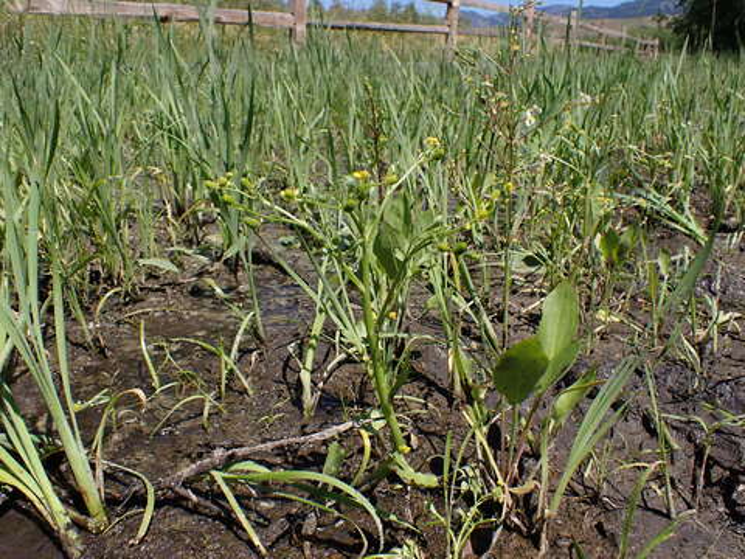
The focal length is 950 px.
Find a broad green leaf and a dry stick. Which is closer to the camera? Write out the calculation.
Broad green leaf: at (559, 320), depth ≈ 79.7 cm
Dry stick: at (246, 454), depth ≈ 88.7 cm
Comparison: 79.7 < 88.7
Answer: broad green leaf
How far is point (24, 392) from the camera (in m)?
1.008
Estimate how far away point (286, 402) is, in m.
1.013
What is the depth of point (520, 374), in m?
0.780
